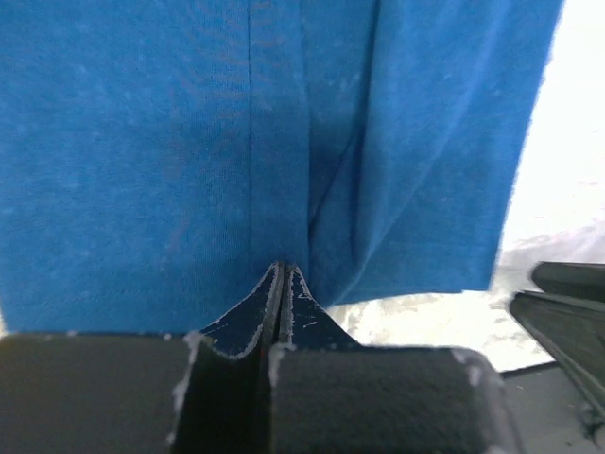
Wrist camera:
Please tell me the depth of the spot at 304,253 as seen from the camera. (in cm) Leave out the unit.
15.2
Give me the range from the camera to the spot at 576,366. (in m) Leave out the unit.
0.159
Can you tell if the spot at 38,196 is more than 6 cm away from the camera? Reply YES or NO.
YES
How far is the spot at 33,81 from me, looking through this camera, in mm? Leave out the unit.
114
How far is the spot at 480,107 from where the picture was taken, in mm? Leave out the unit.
172
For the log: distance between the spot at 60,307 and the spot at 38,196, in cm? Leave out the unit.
4.1
